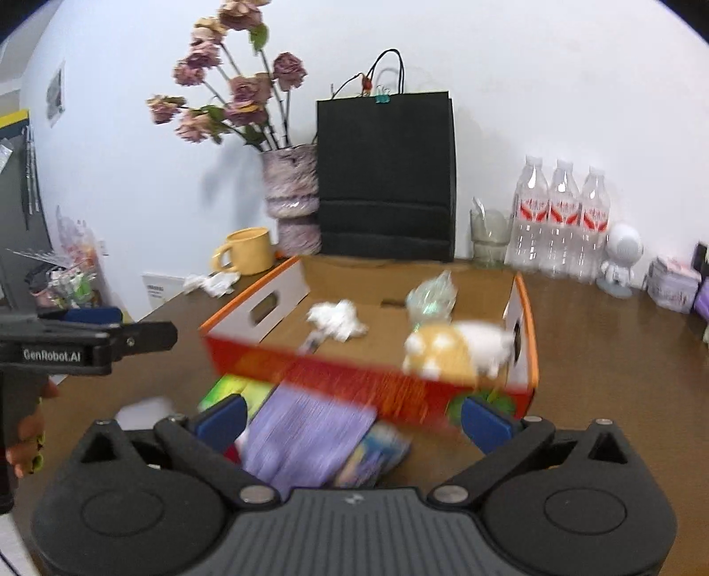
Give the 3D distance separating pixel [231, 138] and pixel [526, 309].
0.823 metres

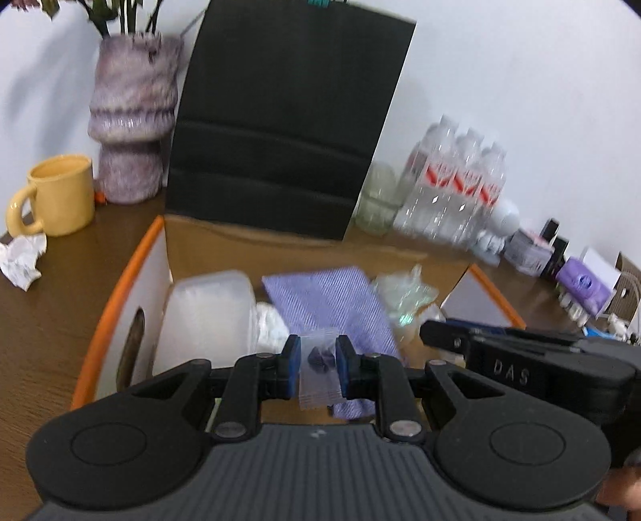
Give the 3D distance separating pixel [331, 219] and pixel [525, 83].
0.499 metres

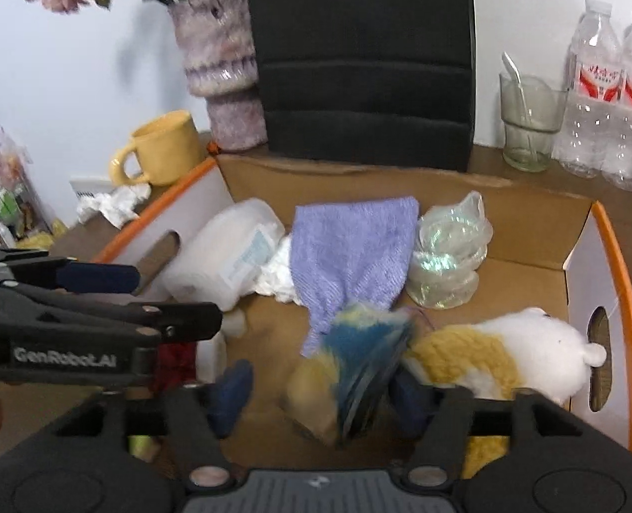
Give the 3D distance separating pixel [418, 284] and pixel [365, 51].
0.266 metres

